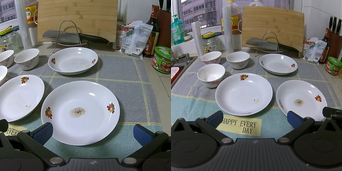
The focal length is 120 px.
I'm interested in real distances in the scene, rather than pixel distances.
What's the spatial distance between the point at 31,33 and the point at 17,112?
About 18.7in.

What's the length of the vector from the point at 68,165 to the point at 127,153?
About 8.6in.

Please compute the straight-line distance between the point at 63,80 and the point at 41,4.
About 15.2in.

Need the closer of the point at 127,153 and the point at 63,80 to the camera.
The point at 127,153.

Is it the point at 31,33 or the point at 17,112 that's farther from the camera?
The point at 31,33.

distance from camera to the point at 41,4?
About 18.1in.

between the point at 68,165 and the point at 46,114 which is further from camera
The point at 46,114.

